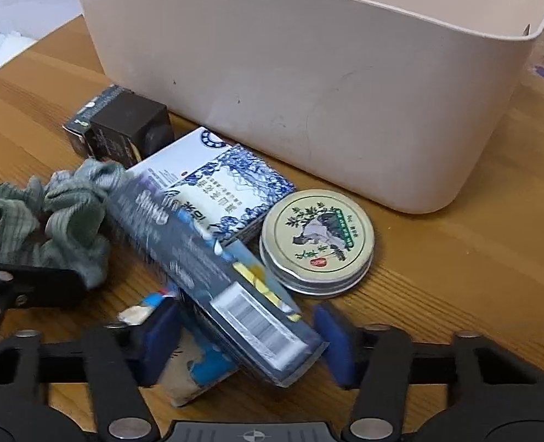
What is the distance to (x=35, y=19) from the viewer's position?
836 millimetres

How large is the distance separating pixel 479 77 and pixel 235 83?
118mm

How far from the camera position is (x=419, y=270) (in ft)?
0.658

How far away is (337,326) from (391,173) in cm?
10.3

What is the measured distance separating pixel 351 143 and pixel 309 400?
0.387ft

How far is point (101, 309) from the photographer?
18.8cm

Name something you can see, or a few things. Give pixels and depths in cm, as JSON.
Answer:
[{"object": "long dark box", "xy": [211, 273], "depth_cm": 14.5}, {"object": "green plaid scrunchie", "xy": [53, 222], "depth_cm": 17.2}, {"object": "beige bin", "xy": [311, 66], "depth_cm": 16.4}, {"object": "blue patterned box", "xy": [224, 186], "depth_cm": 20.6}, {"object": "round tin", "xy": [317, 241], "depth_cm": 18.8}]

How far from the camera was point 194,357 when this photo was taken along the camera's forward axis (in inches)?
6.03

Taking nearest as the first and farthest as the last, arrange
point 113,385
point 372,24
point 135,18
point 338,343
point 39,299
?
point 113,385, point 338,343, point 372,24, point 39,299, point 135,18

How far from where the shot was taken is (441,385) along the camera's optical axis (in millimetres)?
163

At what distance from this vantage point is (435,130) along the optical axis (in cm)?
15.9

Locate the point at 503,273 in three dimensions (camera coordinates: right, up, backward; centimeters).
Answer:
(12.7, -2.9, -19.7)

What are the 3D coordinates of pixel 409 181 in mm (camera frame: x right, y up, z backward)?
(66, 19, -189)

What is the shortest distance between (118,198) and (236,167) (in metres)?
0.065

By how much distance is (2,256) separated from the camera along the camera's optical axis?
6.61 inches

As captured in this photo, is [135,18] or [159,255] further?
[135,18]

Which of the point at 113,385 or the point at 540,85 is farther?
the point at 540,85

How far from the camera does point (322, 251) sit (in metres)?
0.185
